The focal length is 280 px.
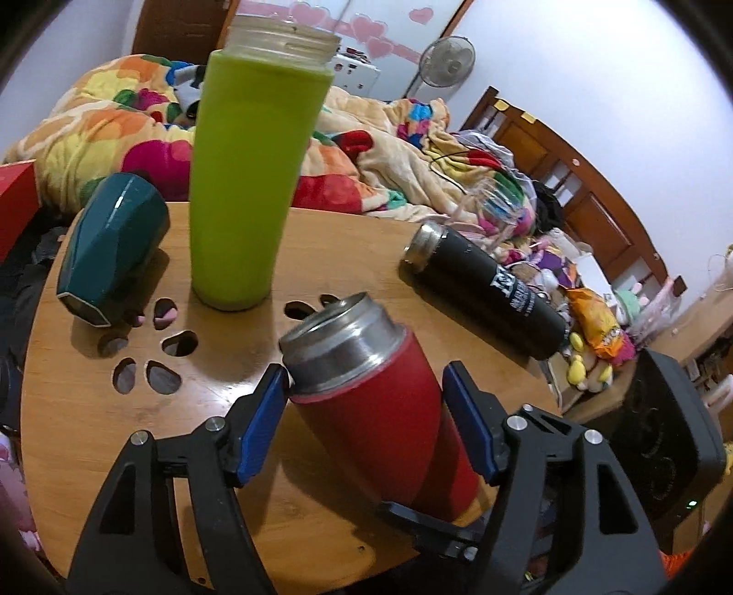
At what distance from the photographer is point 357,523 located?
0.130 meters

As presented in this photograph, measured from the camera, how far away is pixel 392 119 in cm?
87.8

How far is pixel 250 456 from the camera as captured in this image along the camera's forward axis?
69 mm

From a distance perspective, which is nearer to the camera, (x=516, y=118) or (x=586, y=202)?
(x=586, y=202)

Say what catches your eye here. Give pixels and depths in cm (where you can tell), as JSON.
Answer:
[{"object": "dark teal cup", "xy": [110, 256]}, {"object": "red cup", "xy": [380, 412], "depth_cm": 9.6}, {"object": "tall green bottle", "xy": [251, 183], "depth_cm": 11.8}, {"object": "black flask", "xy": [485, 293], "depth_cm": 26.1}, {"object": "round wooden table", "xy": [91, 434]}, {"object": "colourful quilt", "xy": [114, 137]}]

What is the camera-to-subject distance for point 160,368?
0.142 meters

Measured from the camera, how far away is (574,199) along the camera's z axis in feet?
3.221

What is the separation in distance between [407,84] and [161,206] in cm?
236.6

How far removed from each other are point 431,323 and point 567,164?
131.1 cm

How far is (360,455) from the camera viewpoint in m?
0.099

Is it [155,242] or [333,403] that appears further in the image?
[155,242]

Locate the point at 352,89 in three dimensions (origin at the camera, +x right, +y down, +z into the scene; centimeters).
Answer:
(-8.8, -125.6, 138.1)

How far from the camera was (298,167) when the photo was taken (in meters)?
0.132

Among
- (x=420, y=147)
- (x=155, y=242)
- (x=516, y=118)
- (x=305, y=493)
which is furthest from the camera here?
(x=516, y=118)

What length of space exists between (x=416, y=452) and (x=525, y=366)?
25.8 cm

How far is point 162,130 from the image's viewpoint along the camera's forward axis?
309mm

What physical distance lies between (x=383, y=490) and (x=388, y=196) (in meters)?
0.571

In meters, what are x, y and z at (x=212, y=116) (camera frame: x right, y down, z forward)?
(-0.066, -0.077, 0.089)
